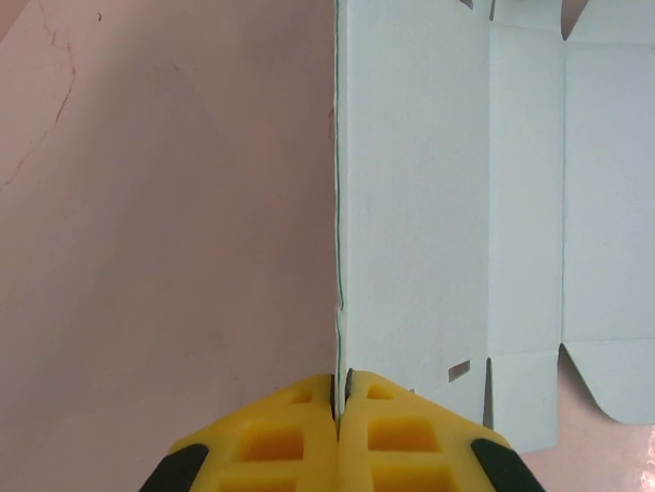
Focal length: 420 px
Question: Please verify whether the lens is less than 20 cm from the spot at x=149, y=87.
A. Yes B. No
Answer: B

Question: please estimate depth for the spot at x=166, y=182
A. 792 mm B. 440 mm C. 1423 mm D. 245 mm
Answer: D

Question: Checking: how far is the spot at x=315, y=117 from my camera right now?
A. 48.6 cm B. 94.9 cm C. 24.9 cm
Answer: C

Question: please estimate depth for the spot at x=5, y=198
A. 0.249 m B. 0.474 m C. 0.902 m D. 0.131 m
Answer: A

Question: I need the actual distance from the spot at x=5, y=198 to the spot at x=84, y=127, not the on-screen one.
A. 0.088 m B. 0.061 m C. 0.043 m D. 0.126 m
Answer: B

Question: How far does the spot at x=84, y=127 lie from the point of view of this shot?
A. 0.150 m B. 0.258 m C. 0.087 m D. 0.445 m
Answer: B

